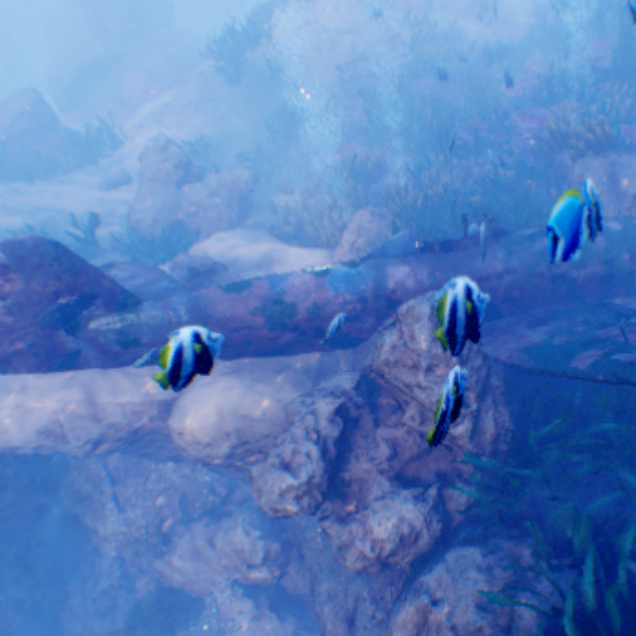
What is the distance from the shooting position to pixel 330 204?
1458cm

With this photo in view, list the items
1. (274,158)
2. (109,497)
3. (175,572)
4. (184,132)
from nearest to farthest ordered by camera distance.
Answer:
(175,572) → (109,497) → (274,158) → (184,132)

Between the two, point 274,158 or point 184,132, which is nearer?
point 274,158

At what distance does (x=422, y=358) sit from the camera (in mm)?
6885

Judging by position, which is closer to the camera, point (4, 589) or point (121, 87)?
point (4, 589)

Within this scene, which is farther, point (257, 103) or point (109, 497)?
point (257, 103)

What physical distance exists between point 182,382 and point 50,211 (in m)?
15.5

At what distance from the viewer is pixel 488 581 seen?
20.1ft

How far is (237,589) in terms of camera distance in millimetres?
10663

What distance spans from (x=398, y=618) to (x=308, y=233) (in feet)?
31.7

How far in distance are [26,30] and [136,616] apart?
48.1 m

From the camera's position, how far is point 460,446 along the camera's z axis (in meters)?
7.13

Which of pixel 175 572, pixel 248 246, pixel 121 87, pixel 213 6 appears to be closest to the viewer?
pixel 175 572

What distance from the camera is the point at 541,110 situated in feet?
48.9

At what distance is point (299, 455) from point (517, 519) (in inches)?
117

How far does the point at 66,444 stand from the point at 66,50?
25896 mm

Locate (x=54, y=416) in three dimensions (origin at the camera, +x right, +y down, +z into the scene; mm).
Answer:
(-4317, 1734, 10594)

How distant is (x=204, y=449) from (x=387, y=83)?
54.8 ft

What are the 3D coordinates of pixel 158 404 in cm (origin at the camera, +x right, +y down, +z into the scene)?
(-257, 150, 1027)

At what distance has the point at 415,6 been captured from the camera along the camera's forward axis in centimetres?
2688

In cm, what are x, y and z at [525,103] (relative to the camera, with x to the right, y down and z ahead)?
(578, -585, 1611)

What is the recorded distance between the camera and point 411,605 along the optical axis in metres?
6.29

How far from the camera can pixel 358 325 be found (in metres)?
9.13
